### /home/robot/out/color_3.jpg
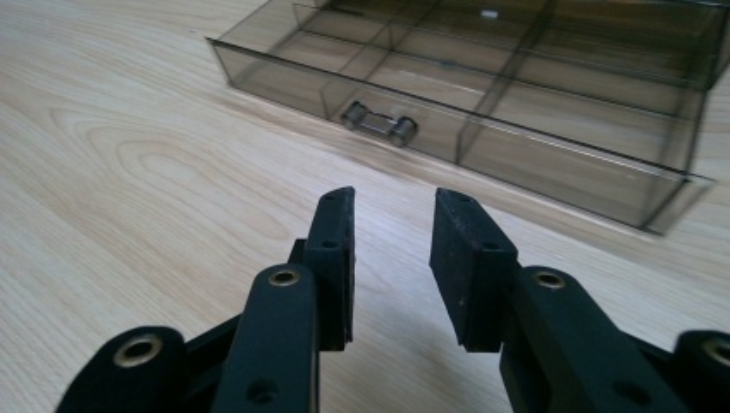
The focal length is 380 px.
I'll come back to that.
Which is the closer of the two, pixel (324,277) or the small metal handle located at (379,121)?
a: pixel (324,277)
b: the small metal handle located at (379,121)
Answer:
a
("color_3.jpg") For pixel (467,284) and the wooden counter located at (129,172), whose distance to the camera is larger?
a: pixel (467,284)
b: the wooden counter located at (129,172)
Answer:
b
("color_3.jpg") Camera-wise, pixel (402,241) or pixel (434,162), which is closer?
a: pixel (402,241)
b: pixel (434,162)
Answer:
a
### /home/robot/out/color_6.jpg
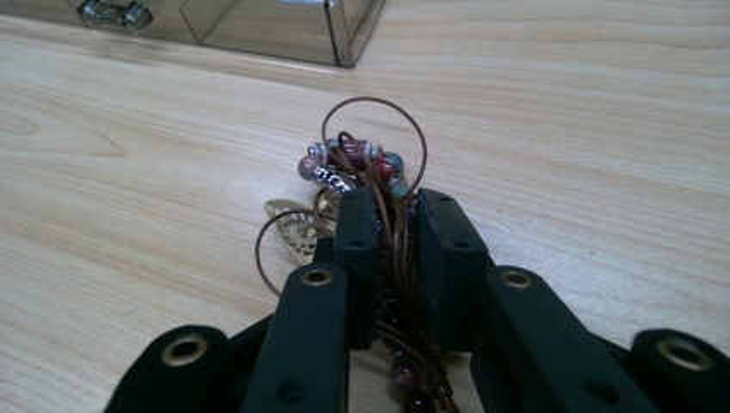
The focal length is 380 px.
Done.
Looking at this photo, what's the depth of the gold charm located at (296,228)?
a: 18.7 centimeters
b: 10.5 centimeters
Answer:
b
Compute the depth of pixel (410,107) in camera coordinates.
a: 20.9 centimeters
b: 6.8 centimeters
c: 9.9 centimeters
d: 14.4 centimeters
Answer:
d
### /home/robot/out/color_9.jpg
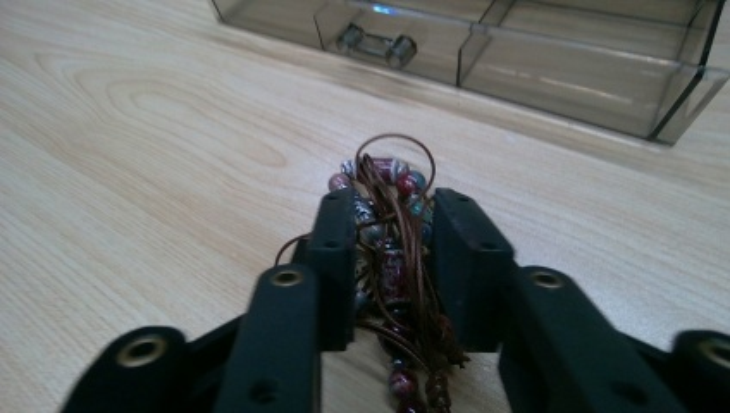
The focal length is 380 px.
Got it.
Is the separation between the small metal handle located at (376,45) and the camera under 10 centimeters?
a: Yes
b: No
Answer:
b
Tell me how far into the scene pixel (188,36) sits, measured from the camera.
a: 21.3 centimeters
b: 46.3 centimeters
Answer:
a
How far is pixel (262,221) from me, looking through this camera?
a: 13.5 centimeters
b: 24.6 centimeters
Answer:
a
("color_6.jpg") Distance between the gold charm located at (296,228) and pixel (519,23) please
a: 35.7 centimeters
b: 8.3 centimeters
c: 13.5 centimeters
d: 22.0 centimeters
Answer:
c
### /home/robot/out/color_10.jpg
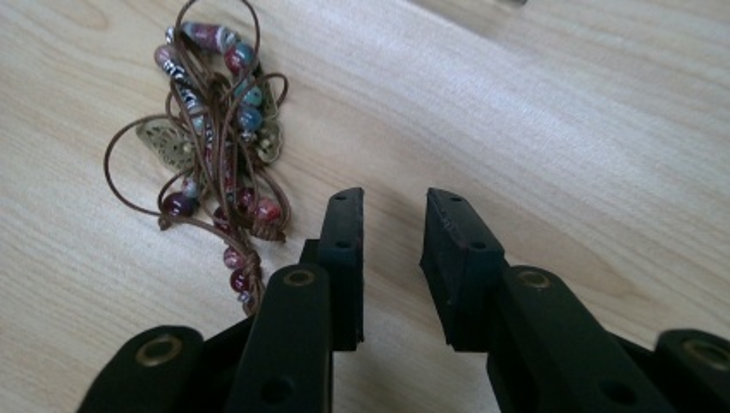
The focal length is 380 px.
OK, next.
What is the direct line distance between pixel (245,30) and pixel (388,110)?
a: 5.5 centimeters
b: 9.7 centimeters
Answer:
a
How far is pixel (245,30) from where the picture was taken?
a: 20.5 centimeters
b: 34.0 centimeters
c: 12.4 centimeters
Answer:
c
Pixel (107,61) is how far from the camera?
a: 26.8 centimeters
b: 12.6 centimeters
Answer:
b
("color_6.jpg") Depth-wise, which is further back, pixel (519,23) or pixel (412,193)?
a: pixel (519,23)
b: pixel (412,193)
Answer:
a
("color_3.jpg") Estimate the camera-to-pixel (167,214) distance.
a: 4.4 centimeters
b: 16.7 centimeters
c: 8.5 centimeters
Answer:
b
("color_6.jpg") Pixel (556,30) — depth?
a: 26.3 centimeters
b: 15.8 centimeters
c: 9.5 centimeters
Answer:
b
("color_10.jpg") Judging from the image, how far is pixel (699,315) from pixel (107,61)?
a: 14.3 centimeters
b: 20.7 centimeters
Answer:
b
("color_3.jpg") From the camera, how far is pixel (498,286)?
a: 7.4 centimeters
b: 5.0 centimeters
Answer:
a
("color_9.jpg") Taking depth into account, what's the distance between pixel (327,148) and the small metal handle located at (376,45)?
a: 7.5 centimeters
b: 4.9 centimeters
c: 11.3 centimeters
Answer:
b
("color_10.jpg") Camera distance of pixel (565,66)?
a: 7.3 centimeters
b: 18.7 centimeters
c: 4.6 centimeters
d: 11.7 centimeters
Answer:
d
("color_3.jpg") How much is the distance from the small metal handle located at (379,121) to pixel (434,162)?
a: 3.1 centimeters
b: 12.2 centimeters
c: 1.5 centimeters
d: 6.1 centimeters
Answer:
a
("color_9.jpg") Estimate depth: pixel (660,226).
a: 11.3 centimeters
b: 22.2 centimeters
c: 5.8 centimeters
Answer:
a
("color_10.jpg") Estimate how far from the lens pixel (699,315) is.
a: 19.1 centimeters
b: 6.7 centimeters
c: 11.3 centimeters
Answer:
c
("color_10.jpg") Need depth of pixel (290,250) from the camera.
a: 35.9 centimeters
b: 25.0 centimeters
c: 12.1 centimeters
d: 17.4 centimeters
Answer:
c
